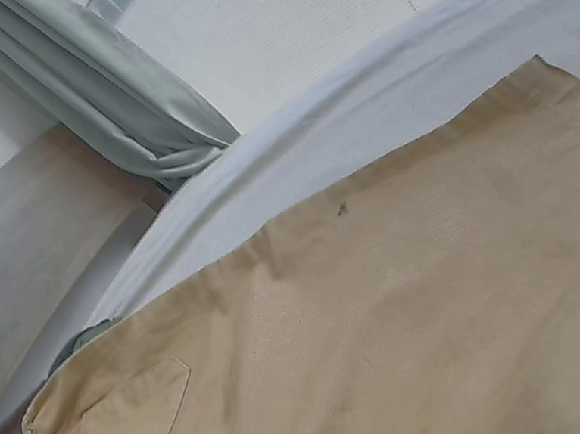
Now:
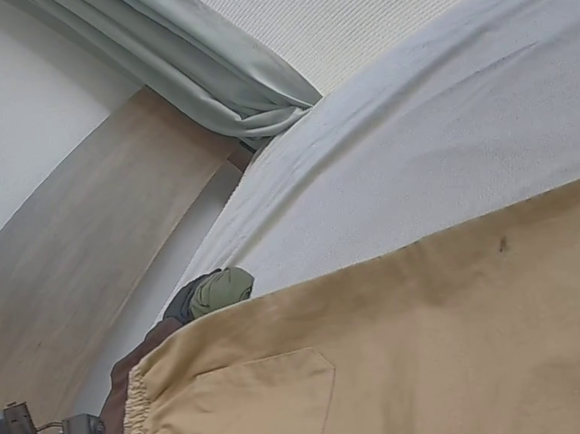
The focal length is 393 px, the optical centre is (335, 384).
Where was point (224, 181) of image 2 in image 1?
[137, 223]
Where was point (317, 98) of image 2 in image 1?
[235, 137]
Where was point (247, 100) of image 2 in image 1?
[162, 139]
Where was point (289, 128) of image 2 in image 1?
[205, 168]
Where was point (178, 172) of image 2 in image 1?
[88, 214]
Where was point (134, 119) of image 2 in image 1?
[44, 156]
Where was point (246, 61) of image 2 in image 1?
[163, 97]
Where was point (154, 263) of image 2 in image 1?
[58, 312]
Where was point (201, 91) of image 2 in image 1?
[115, 128]
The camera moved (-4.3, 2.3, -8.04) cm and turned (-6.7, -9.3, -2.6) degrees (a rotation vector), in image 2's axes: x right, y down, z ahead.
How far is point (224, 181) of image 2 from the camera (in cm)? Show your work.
Match in image 1: (137, 223)
Lens distortion: too large to triangulate
Estimated depth ≈ 128.8 cm
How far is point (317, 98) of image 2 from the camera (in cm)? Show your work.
Match in image 1: (235, 137)
Lens distortion: too large to triangulate
Estimated depth ≈ 112.9 cm
